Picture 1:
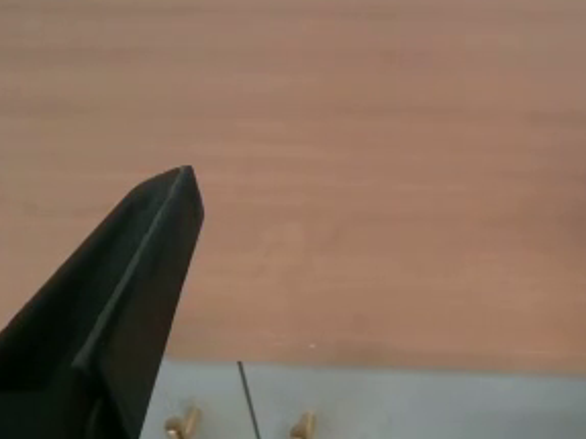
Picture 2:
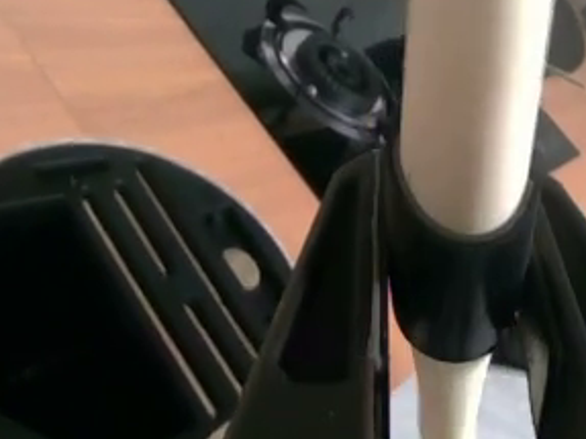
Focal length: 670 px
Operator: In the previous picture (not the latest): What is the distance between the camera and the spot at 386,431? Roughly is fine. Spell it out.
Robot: Four hundred thirty-three millimetres.
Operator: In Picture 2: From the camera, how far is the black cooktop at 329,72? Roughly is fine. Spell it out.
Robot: Seven hundred ninety-one millimetres.
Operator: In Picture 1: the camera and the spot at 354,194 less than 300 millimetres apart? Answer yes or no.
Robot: No.
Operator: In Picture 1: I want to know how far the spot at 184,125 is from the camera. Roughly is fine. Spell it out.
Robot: Five hundred seventy-six millimetres.
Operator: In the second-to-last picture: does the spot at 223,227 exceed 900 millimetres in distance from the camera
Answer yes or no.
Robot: No.
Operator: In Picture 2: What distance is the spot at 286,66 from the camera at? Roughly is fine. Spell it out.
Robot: Seven hundred fifty-seven millimetres.
